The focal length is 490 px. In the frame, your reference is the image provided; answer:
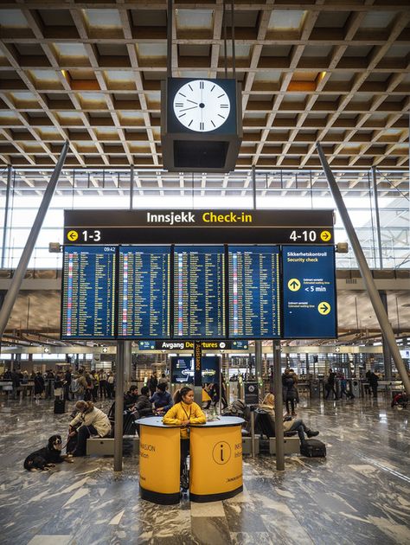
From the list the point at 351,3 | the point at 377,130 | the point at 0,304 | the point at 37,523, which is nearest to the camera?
the point at 37,523

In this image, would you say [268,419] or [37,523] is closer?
[37,523]

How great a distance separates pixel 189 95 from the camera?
210 inches

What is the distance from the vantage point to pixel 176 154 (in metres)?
5.63

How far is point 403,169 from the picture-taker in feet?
59.6

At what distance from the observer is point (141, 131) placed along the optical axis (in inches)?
601

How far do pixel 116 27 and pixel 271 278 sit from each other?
6605mm

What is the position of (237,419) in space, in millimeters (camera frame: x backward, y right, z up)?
(-7121, 469, -2134)

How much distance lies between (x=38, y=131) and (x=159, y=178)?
535 cm

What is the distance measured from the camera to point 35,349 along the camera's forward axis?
28.0 m

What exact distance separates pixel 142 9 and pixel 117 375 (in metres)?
7.05

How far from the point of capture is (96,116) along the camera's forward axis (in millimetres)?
14305

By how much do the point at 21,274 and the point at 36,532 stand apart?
728 cm

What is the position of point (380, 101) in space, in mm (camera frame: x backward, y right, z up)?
(-13148, 4679, 4564)

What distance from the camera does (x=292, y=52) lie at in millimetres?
11180

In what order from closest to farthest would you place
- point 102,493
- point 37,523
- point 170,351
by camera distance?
point 37,523, point 102,493, point 170,351

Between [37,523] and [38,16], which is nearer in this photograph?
[37,523]

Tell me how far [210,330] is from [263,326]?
2.73ft

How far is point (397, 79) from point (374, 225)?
306 inches

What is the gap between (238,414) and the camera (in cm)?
1138

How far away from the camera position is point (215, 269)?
26.0 feet

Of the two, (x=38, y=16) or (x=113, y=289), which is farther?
(x=38, y=16)

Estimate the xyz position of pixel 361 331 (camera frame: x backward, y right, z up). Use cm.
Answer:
(-3142, 1002, -378)
